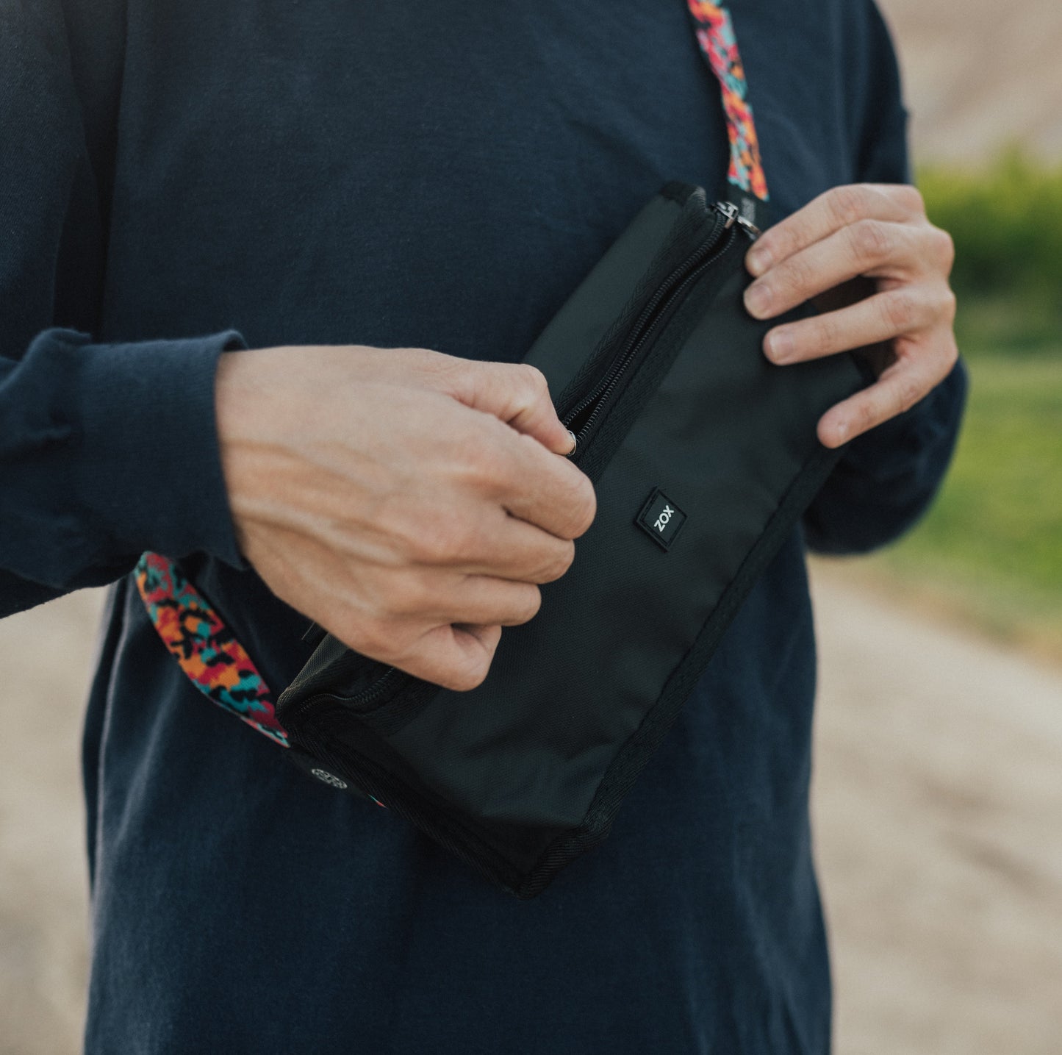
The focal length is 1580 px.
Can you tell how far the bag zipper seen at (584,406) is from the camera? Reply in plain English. The distance between the lens and the bag zipper seen at (584,406) is 21.3 inches.
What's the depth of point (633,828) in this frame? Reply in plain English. The estimated depth of point (633,828) from the camera is 22.4 inches.
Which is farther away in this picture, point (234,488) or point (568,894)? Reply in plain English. Given point (234,488) and point (568,894), the farther one from the lens is point (568,894).
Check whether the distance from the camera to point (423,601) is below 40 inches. yes
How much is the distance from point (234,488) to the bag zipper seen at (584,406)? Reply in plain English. The estimated distance from the bag zipper seen at (584,406) to point (234,488) is 5.3 inches.
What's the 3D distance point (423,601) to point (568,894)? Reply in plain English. The distance of point (423,601) from point (568,894) is about 6.1 inches.
